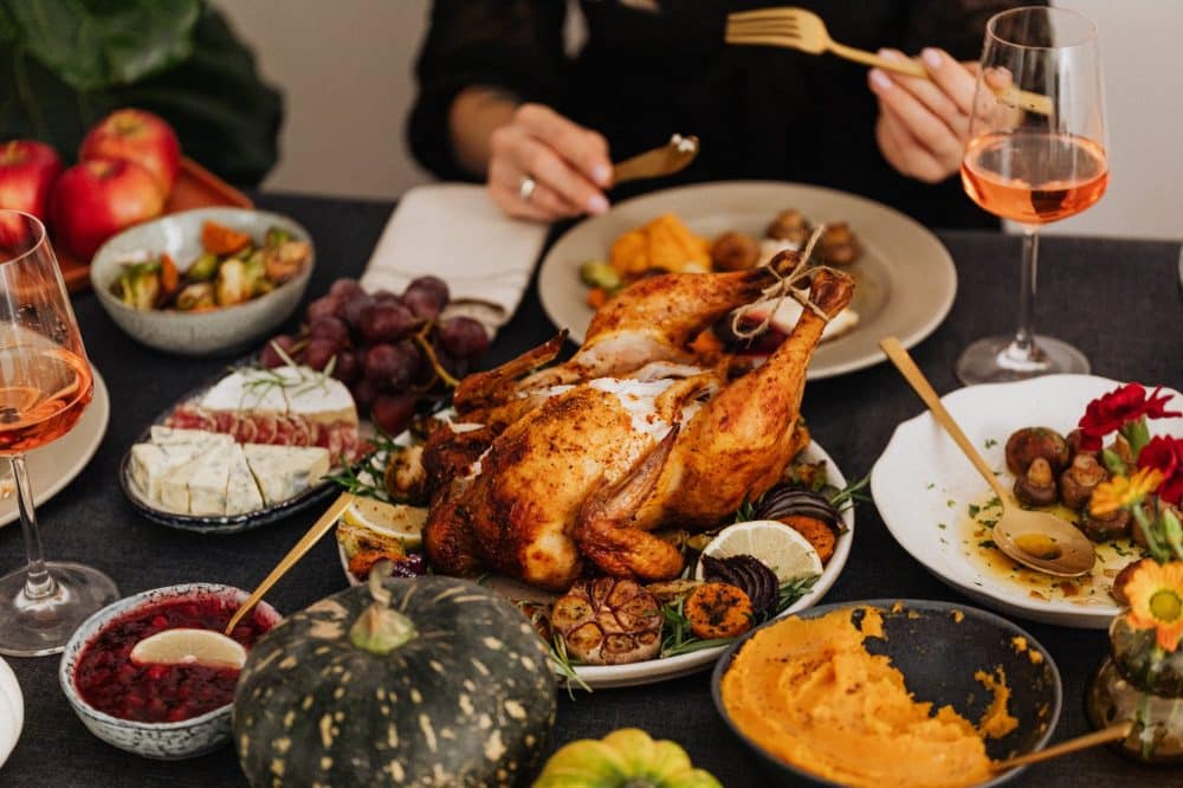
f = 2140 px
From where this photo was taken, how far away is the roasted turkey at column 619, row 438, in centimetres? About 126.1 centimetres from the camera.
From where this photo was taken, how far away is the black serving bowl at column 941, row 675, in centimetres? About 116.7 centimetres from the camera.
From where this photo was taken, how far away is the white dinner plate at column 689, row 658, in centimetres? About 119.3 centimetres from the camera.
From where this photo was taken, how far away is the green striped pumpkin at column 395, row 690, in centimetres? About 108.3 centimetres from the camera.
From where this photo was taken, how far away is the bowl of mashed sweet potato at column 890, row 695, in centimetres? About 113.9 centimetres from the camera.
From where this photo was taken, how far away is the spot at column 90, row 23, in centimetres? About 184.3 centimetres from the camera.
